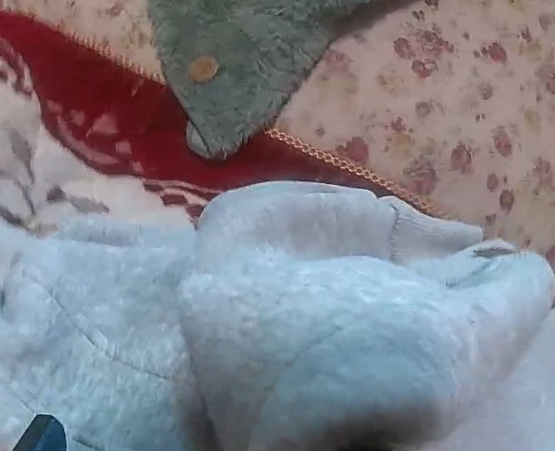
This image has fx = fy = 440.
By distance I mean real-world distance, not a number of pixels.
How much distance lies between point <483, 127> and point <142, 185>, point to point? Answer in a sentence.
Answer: It's about 35.5cm.
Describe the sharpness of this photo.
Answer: Soft and slightly blurry
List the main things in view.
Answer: Pale blue fuzzy garment, green fuzzy fabric with a button, red-and-white patterned fabric, floral fabric
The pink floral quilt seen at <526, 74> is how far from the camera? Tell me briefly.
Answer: Somewhere near 42.9cm.
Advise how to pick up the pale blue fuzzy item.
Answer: Pinch a raised fold of the soft fabric firmly and lift it slowly so it doesn't drag the fabric beneath.
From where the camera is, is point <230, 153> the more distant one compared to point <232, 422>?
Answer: yes
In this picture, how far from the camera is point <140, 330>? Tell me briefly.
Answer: Around 16.0cm.
